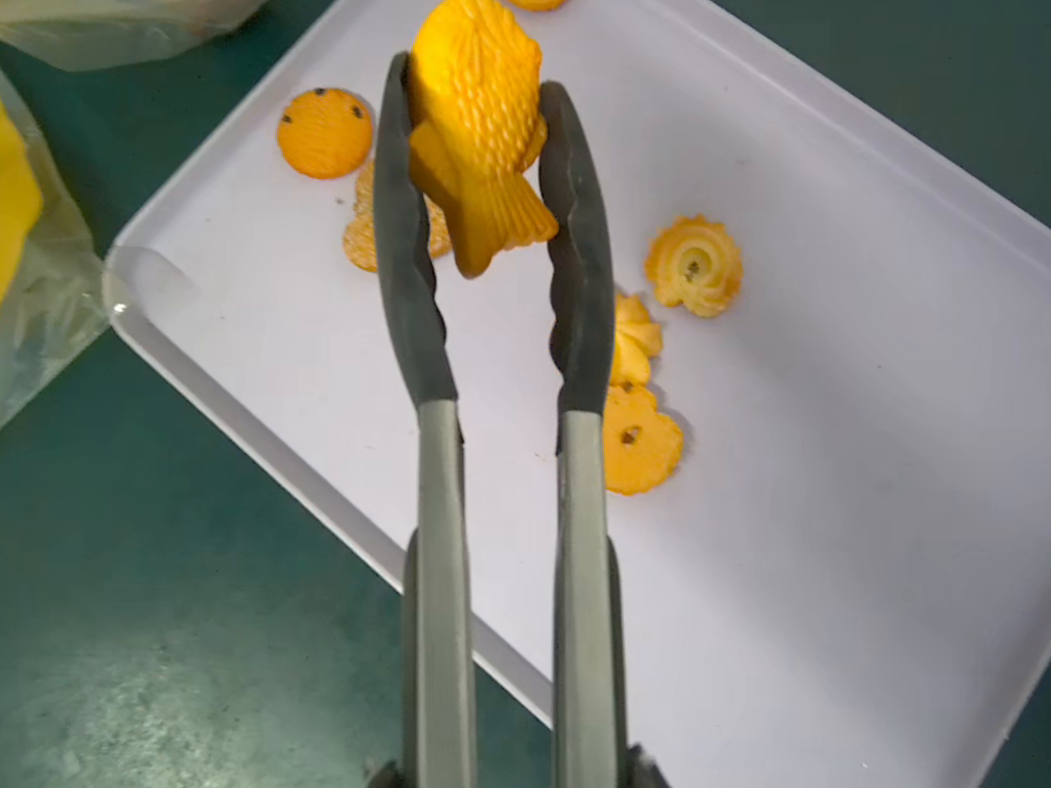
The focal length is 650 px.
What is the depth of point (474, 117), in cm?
13.0
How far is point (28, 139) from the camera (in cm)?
29.6
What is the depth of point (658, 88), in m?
0.302
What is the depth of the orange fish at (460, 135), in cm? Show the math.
True span ≈ 2.8 cm
Endpoints: (409, 141), (545, 127)
Span in the image = sqrt((545 - 409)^2 + (141 - 127)^2) = 137 px
Distance = focal length * true span / span in the image = 650 * 2.8 / 137 = 13.3 cm
